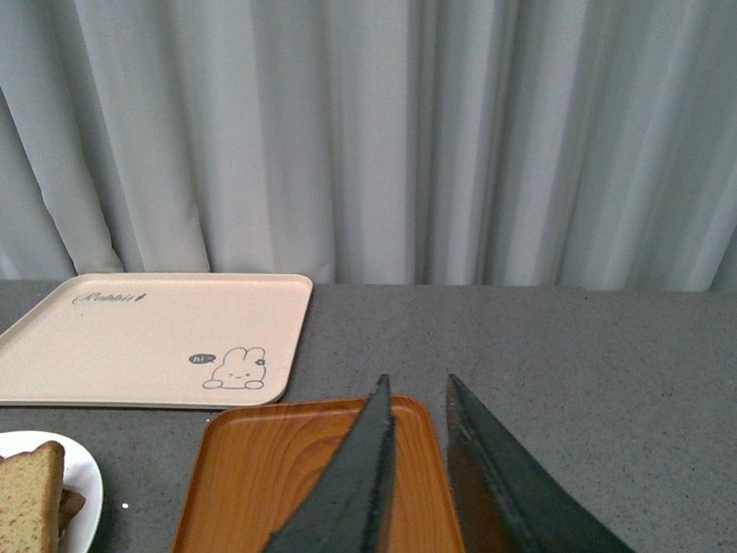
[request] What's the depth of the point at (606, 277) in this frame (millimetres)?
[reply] 688 millimetres
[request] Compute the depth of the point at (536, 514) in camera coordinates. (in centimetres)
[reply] 6.3 centimetres
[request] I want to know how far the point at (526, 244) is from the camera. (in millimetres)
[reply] 674 millimetres
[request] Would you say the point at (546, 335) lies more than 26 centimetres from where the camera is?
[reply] Yes
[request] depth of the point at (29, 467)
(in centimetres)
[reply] 34.1 centimetres
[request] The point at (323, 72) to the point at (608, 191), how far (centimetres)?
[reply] 42.4 centimetres
